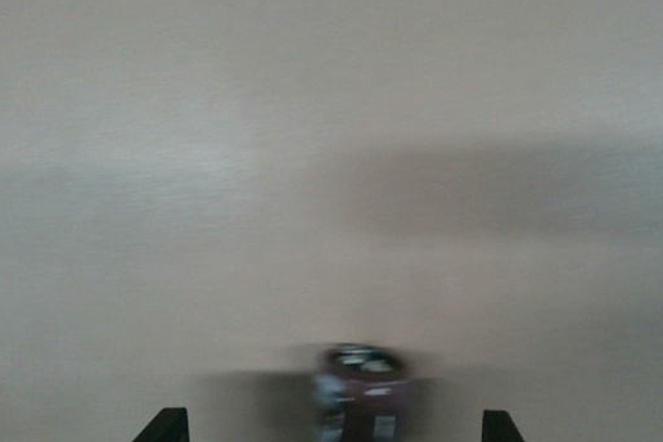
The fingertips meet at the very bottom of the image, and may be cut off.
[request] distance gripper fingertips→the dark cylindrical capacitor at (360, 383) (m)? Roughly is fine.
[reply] 0.03
